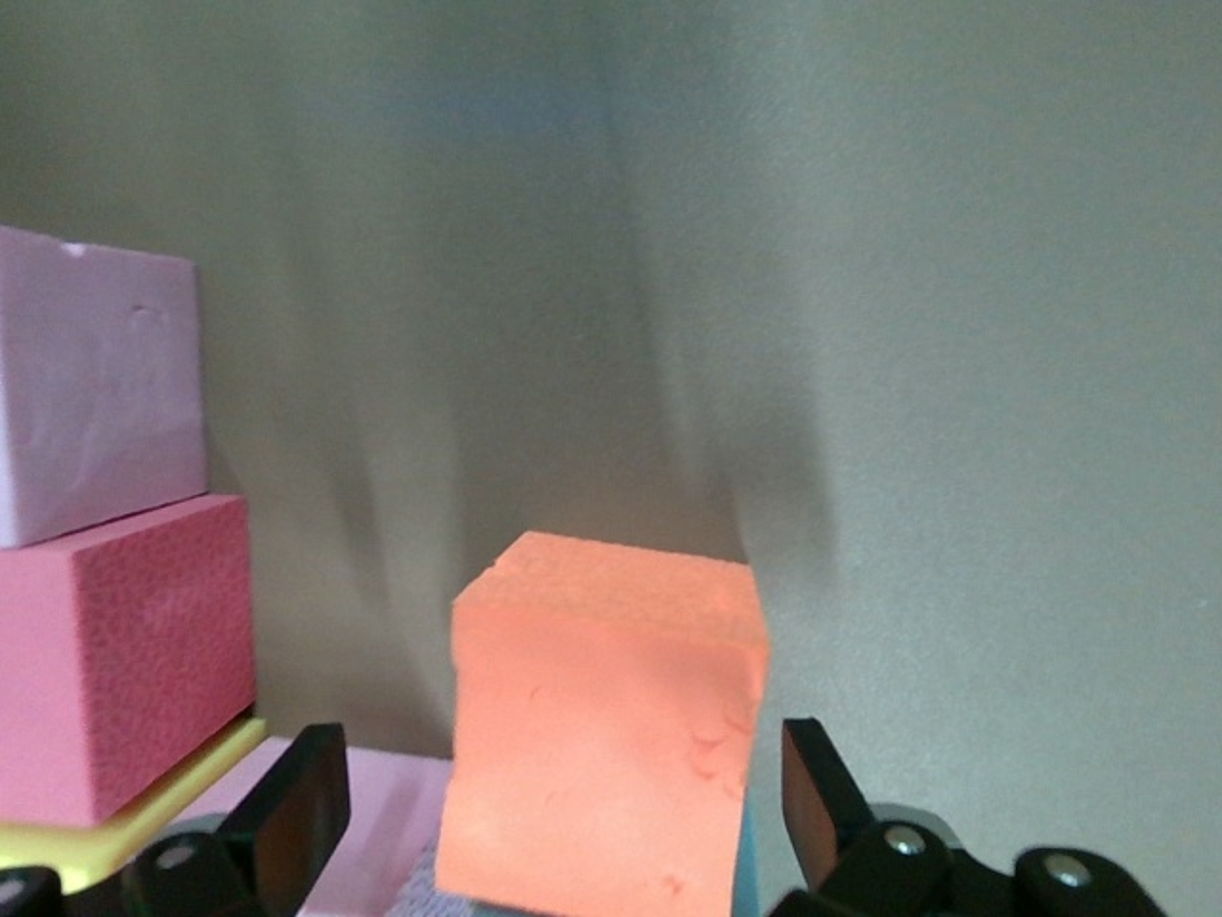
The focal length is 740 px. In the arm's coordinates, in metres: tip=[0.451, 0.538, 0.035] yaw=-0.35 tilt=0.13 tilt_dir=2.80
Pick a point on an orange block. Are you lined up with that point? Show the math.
Orange block: at (604, 738)
Going straight down, the gripper lands at: (567, 730)
Gap right in the image ≈ 0.011 m
Gap up in the image ≈ 0.010 m
Image right, in the arm's axes = (cos(yaw), sin(yaw)) = (cos(-0.35), sin(-0.35)) = (0.939, -0.343)
Image up, in the arm's axes = (-sin(yaw), cos(yaw)) = (0.343, 0.939)
Move = gap right * image right + gap up * image up = 0.011 * (0.939, -0.343) + 0.010 * (0.343, 0.939) = (0.014, 0.006) m
New position = tip + move = (0.451, 0.538) + (0.014, 0.006) = (0.465, 0.544) m
Distance to move = sqrt(0.014^2 + 0.006^2) = 0.015 m
Lined up (within 0.02 m)? 0.015 < 0.02, so yes
